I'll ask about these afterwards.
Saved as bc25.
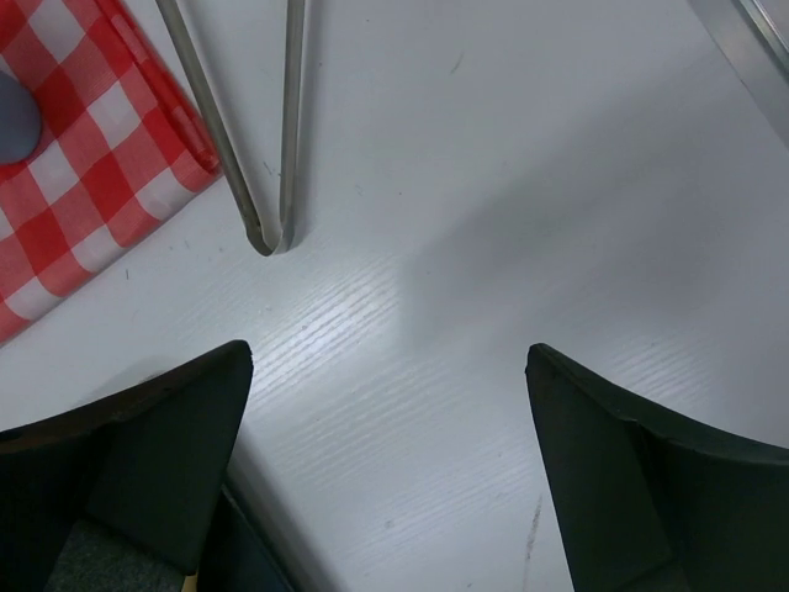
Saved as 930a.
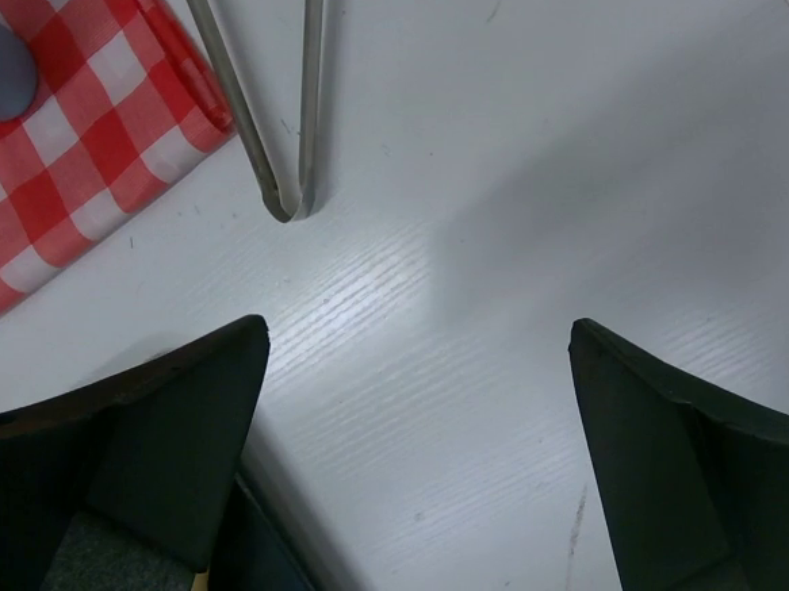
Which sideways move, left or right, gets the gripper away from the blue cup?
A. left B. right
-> B. right
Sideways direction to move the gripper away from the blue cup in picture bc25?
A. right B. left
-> A. right
